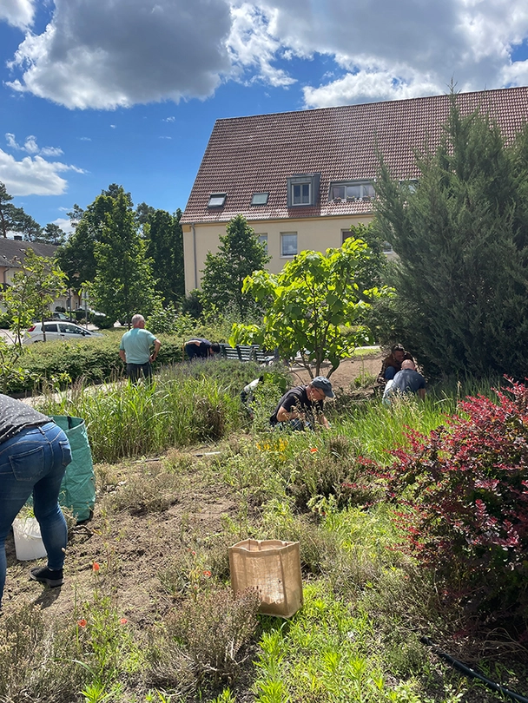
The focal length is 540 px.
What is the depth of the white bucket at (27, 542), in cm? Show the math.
Endpoints: (29, 517), (29, 560)
Physical size: about 31.3 cm
Size in the image = 560 - 517 = 43 px
Distance from the camera = focal length * physical size / size in the image = 540 * 31.3 / 43 = 393.1 cm
